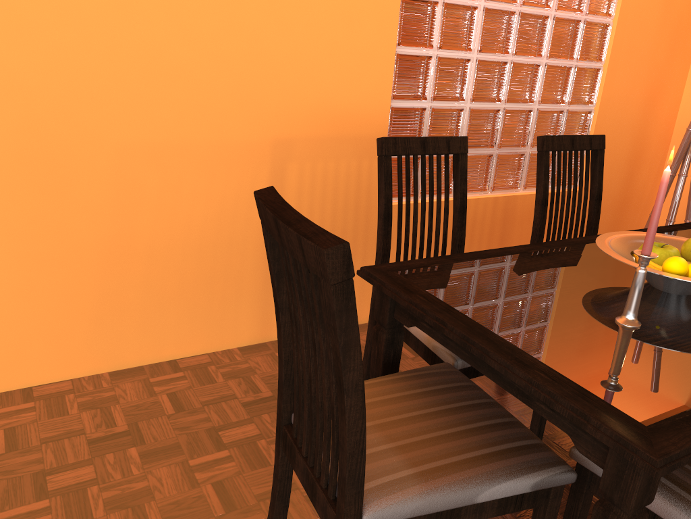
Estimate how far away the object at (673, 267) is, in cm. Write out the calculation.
Edges: (662, 263), (689, 268)
Physical size ≈ 5.3 cm
Size in pixels = √((689 - 662)² + (268 - 263)²) = 27 px
Focal length ≈ 600 px
Distance = focal length · physical size / size in pixels = 600 · 5.3 / 27 = 117.8 cm
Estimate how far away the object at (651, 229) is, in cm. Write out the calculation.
Edges: (673, 146), (635, 329)
Physical size ≈ 32.2 cm
Size in pixels = √((673 - 635)² + (329 - 146)²) = 187 px
Distance = focal length · physical size / size in pixels = 600 · 32.2 / 187 = 103.3 cm
